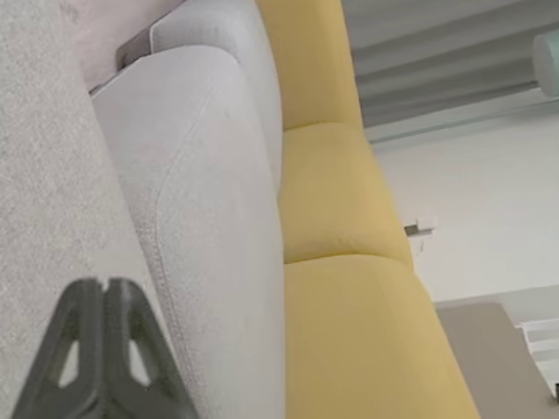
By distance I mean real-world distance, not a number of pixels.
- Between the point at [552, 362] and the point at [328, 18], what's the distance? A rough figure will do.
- ~148 cm
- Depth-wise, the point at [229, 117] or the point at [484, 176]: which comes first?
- the point at [229, 117]
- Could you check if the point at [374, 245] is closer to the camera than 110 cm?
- no
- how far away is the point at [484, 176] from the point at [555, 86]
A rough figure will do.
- ~61 cm
